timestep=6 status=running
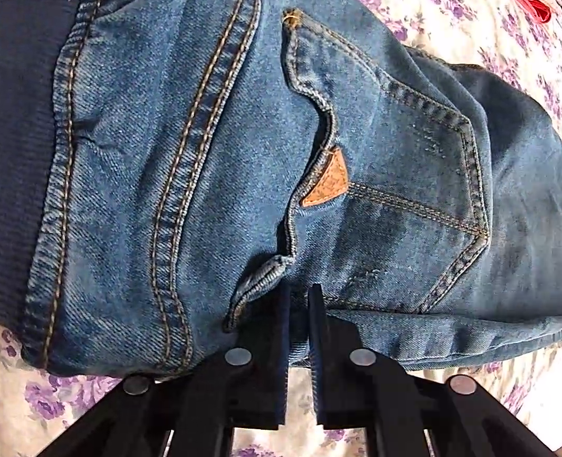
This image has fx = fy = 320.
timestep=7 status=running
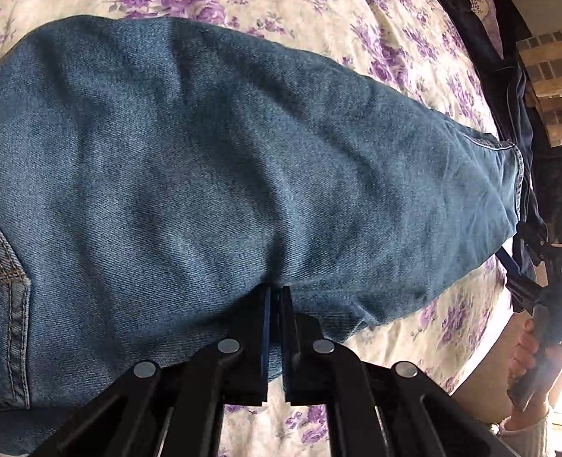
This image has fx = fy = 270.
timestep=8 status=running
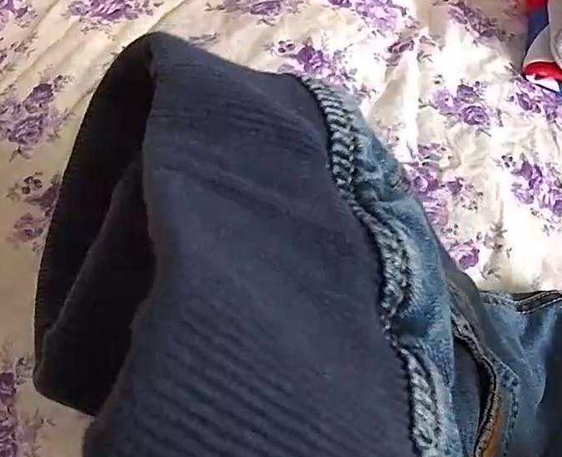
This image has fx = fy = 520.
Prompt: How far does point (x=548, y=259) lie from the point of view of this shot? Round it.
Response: 27 cm.

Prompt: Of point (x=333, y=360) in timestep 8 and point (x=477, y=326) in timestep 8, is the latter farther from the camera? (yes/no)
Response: Yes.

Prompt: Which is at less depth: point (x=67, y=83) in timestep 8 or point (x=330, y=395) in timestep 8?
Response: Point (x=330, y=395) in timestep 8.

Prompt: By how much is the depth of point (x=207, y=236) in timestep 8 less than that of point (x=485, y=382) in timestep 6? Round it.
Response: 10 cm.

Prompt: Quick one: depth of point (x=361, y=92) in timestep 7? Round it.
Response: 11 cm.

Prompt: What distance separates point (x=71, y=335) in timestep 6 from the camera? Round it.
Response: 8 cm.

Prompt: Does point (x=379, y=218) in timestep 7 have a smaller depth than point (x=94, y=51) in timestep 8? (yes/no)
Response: Yes.

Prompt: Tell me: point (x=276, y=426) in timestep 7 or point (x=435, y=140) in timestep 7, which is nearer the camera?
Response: Point (x=276, y=426) in timestep 7.

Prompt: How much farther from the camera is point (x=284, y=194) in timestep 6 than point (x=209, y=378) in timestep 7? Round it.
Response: 4 cm.

